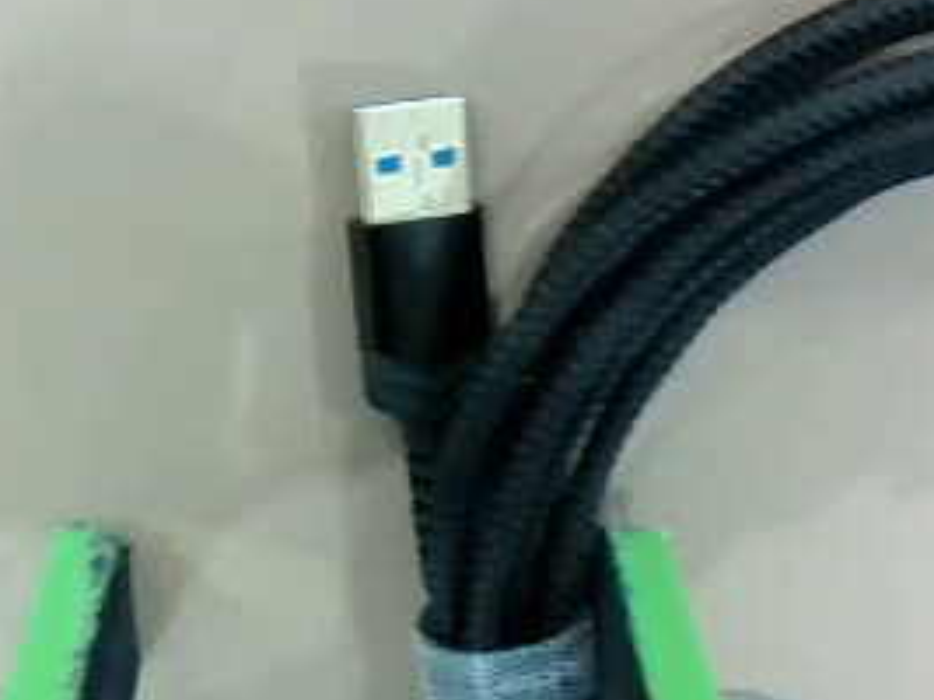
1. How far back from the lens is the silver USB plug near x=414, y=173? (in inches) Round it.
Roughly 5 in.
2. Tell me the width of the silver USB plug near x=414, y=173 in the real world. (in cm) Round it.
Somewhere near 1 cm.
